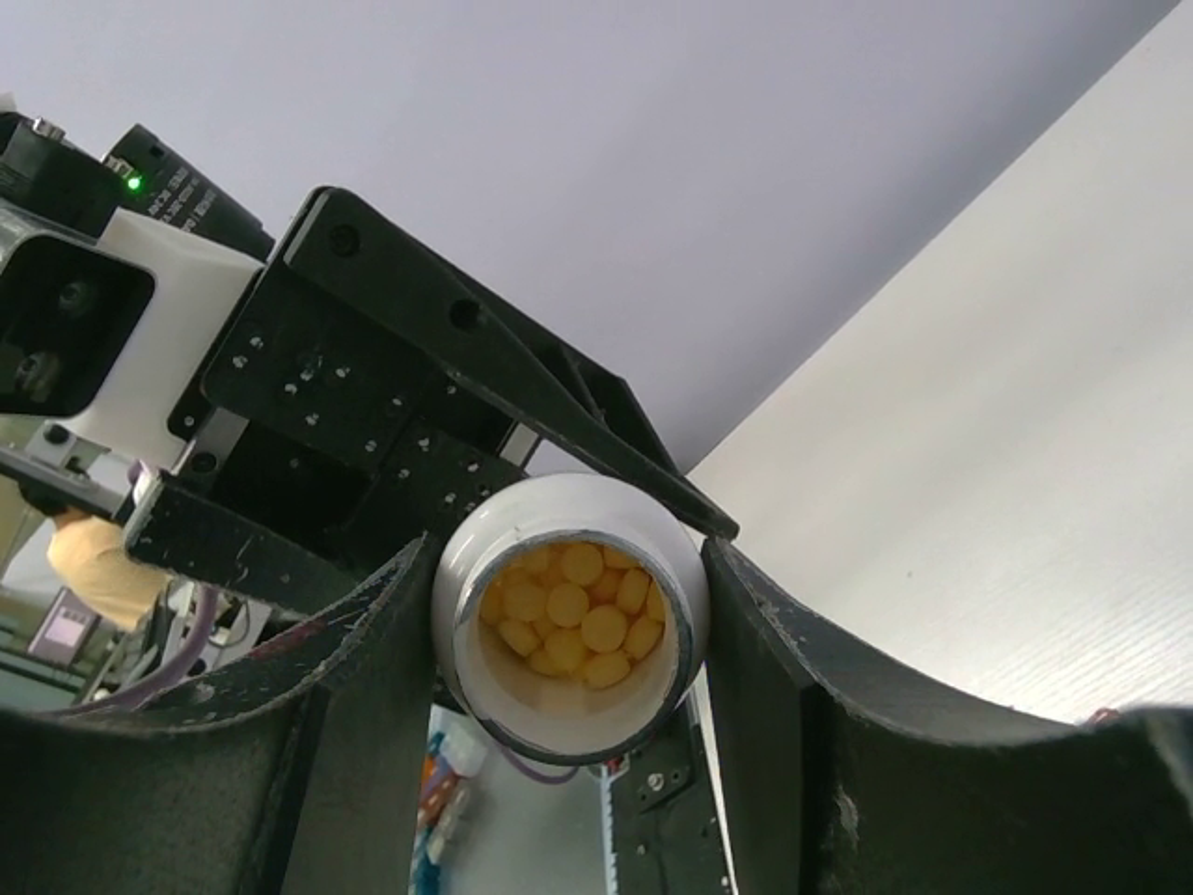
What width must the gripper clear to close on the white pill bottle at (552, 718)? 47 millimeters
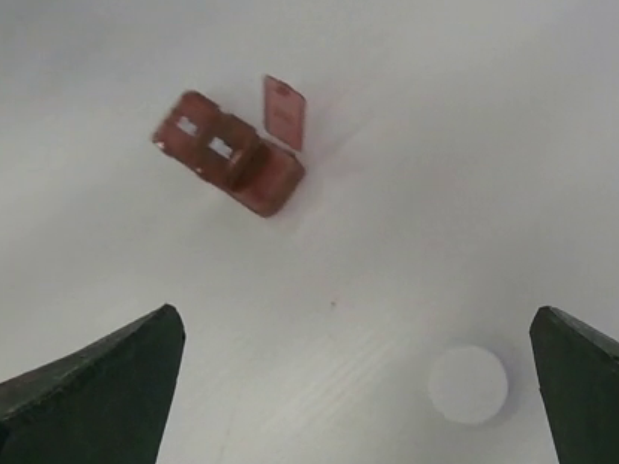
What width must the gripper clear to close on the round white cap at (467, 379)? 40 millimeters
